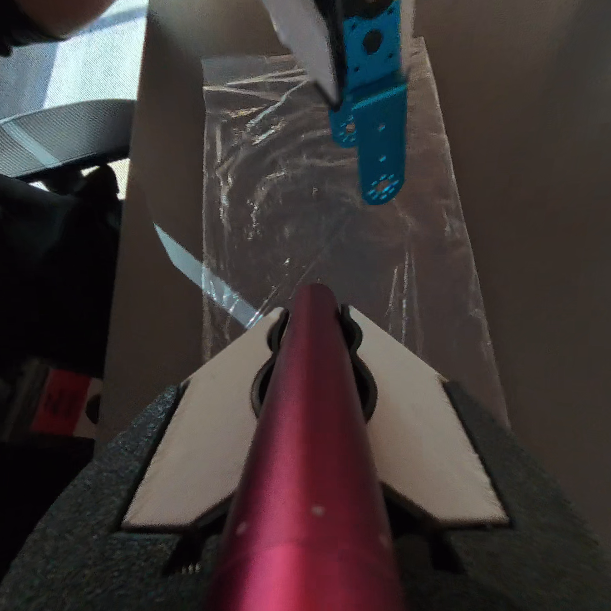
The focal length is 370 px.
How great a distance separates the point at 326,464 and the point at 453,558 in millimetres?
26

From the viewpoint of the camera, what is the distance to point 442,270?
0.233 meters

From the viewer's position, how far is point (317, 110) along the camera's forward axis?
0.297m

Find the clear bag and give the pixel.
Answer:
(308,205)

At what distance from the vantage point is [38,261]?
14.73 inches

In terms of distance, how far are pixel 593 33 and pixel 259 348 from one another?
371 mm

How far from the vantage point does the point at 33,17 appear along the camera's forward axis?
0.333m

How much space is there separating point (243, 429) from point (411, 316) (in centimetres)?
16.7

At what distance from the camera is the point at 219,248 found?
0.850 feet

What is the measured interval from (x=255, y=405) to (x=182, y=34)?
371mm

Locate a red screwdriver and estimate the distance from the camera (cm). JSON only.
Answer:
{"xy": [308, 501], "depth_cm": 4.8}

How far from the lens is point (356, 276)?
23.9cm

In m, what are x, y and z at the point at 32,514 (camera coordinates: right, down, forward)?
(-0.230, 0.180, 0.300)

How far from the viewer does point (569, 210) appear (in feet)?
0.787

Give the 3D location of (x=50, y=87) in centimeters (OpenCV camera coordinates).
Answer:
(-94.9, -79.2, 152.8)

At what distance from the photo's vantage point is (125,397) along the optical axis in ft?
0.735
